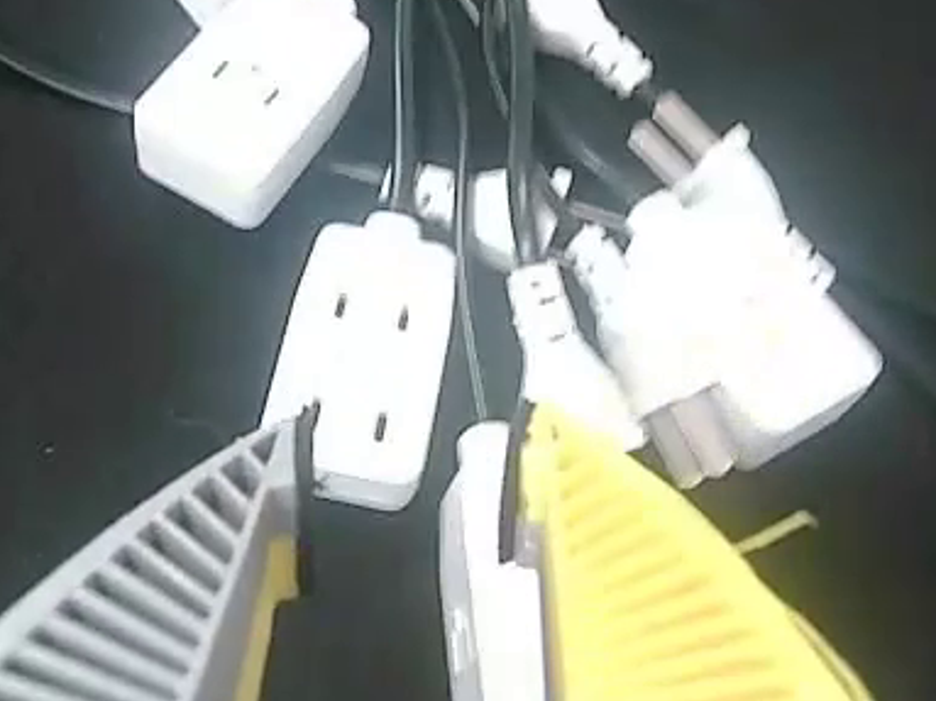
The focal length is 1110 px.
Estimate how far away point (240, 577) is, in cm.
10.4
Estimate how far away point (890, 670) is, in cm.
21.3
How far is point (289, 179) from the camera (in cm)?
22.7
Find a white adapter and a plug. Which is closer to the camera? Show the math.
White adapter: at (255, 98), depth ≈ 22.0 cm
Plug: at (492, 631), depth ≈ 18.2 cm
Comparison: 18.2 < 22.0
Closer to the camera: plug
